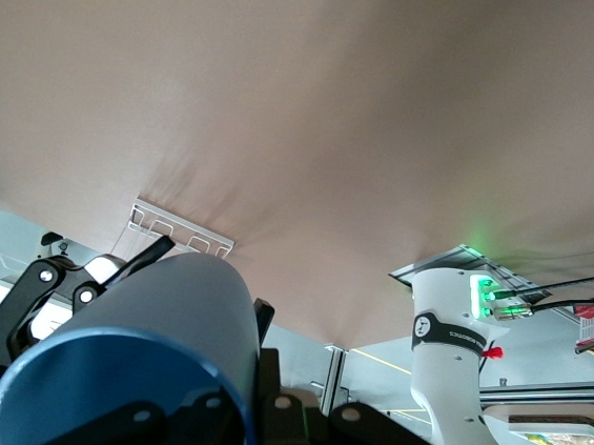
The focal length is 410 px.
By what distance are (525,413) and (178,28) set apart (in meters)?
1.616

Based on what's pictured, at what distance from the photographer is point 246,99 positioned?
0.543m

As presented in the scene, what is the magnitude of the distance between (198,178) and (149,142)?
103mm

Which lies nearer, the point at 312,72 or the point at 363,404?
the point at 363,404

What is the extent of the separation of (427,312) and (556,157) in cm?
34.9

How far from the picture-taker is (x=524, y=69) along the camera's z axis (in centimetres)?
41.8

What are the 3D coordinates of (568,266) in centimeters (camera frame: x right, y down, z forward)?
(45.2, 7.4, 68.5)

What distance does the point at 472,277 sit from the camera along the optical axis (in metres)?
0.748

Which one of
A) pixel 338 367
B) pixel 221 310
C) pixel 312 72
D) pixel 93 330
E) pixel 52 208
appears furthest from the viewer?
pixel 338 367

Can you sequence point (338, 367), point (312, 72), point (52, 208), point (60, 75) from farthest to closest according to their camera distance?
point (338, 367) → point (52, 208) → point (60, 75) → point (312, 72)

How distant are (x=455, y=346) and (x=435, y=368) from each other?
0.166 feet

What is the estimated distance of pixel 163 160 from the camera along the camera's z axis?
710 mm

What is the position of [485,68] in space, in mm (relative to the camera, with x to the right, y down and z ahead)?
(196, -160, 428)

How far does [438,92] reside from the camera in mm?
464

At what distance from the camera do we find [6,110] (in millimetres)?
695

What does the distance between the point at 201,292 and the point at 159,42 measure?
1.481ft

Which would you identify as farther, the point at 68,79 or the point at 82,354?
the point at 68,79

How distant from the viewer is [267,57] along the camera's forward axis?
0.479m

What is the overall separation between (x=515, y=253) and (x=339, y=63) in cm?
45.5

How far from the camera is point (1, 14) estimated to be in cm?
51.6

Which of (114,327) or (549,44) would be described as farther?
(549,44)

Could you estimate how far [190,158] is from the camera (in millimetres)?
684

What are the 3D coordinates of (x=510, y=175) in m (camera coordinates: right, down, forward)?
(0.283, -0.063, 0.545)
